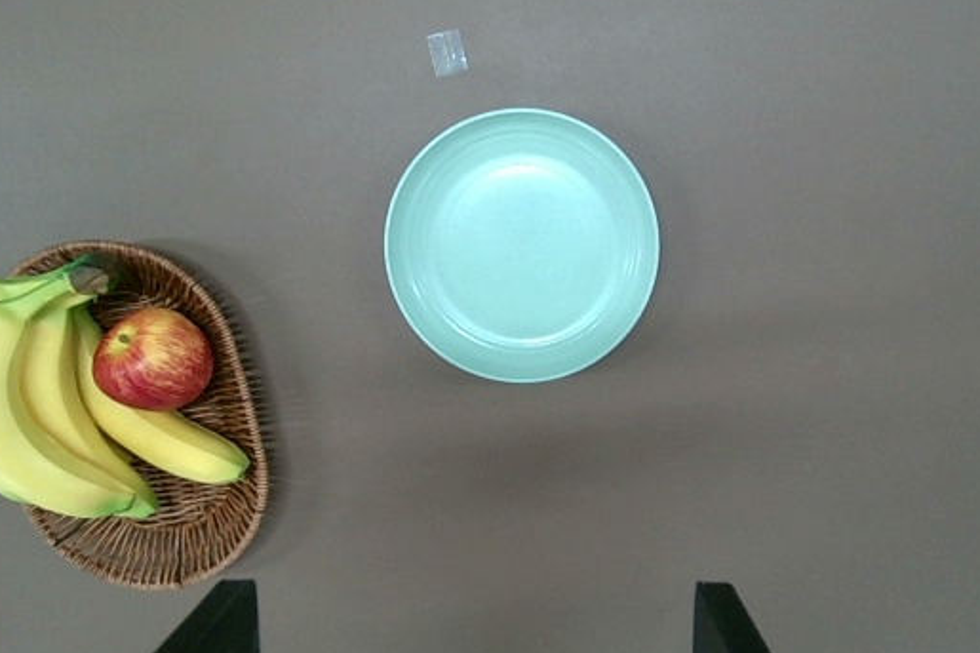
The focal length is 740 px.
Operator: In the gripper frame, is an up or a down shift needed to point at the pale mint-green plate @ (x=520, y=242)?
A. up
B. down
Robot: A. up
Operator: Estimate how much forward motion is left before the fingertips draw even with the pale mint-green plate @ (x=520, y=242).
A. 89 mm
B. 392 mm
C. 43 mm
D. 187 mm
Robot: B. 392 mm
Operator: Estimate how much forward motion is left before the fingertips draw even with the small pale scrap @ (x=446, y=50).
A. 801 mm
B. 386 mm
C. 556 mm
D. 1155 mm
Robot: B. 386 mm
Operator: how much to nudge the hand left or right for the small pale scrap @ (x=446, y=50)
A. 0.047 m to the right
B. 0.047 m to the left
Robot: B. 0.047 m to the left
